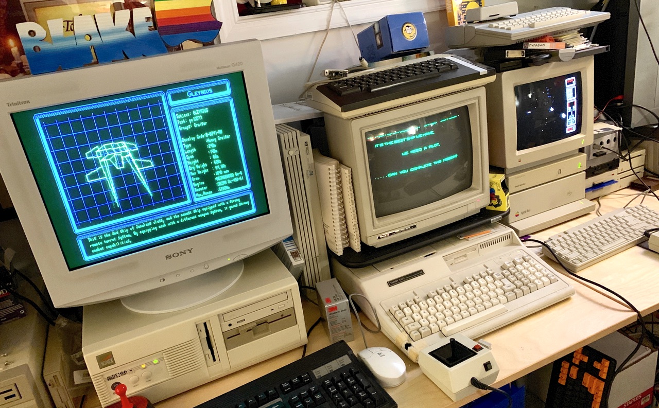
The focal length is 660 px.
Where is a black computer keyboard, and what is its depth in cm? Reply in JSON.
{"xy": [401, 81], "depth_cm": 128.6}
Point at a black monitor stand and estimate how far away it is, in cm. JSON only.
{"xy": [416, 240], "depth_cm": 138.1}
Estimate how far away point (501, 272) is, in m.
1.347
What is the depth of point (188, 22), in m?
1.370
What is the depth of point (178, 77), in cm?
114.3
